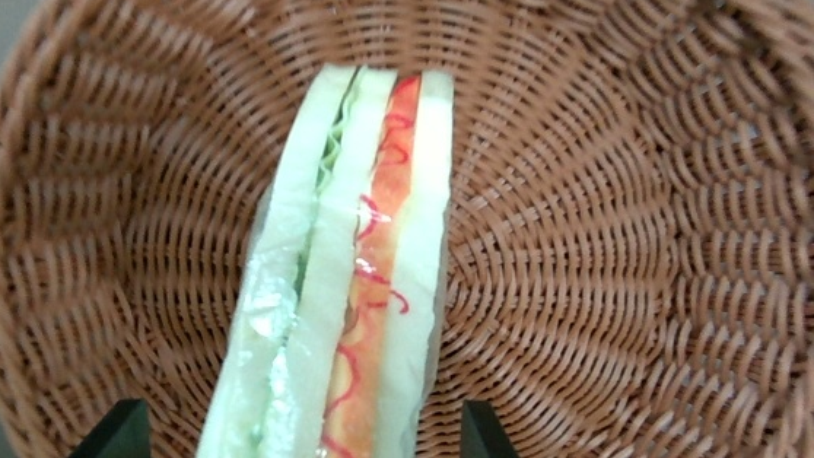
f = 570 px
The sandwich at (340, 314): does the gripper go up or down in its camera picture to point straight at it? up
The basket at (638, 241): does the gripper go up or down in its camera picture to point straight at it? up
In the direction the gripper is pointing, how far off is the basket at (638, 241) in metres? A rough figure will do. 0.06
Relative to where the hand is now, is the basket at (638, 241) left or right? right
